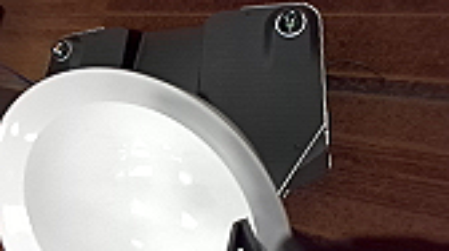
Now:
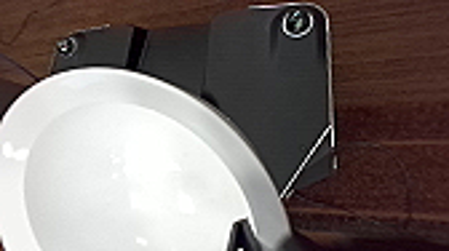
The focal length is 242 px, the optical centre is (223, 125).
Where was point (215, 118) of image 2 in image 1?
moved
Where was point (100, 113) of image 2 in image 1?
moved
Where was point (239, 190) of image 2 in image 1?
moved
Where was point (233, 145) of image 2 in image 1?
moved
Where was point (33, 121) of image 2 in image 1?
moved
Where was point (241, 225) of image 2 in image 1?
on the gripper
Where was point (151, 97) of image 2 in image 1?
moved
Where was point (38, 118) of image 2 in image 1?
moved
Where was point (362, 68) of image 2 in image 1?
out of view
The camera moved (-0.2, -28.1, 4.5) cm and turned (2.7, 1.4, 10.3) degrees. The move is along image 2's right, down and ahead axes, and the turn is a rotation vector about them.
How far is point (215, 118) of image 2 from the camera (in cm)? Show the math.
Match in image 1: it moved, so can't triangulate
Depth ~ 11.6 cm
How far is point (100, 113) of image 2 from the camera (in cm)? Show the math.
Match in image 1: it moved, so can't triangulate
Depth ~ 13.7 cm
